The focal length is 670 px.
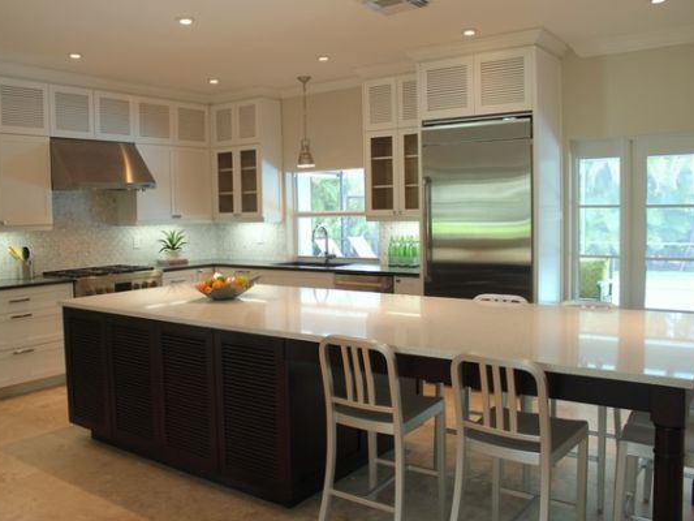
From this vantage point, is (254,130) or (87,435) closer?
(87,435)

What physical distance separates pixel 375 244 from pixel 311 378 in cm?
366

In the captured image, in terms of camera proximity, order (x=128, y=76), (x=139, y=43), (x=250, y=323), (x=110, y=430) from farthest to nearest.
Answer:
(x=128, y=76), (x=139, y=43), (x=110, y=430), (x=250, y=323)

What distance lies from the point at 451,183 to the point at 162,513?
336cm

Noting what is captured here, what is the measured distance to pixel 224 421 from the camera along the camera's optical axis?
136 inches

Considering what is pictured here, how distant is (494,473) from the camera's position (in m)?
2.86

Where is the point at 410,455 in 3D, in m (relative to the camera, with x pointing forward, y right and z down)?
(3.96, 0.38, 1.15)

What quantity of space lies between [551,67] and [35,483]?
464cm

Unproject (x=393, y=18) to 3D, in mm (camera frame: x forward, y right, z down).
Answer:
(4537, 318, -1642)

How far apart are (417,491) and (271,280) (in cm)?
358

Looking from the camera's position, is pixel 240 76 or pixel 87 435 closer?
pixel 87 435

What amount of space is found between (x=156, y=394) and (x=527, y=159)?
10.4 feet

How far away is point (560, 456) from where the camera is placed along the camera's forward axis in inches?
99.4

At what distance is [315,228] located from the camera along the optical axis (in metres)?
7.28

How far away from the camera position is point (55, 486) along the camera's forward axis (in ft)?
11.8

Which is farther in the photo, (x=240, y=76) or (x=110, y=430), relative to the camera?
(x=240, y=76)

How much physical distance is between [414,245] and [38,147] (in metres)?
3.49

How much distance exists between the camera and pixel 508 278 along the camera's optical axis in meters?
5.25

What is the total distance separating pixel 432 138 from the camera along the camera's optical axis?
5.49m

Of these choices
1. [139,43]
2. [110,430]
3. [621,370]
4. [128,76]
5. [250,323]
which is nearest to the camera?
[621,370]

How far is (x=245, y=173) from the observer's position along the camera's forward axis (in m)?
7.13

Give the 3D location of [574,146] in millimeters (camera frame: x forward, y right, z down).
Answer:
(5623, 1906, -954)

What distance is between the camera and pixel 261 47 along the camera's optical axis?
5.17 metres
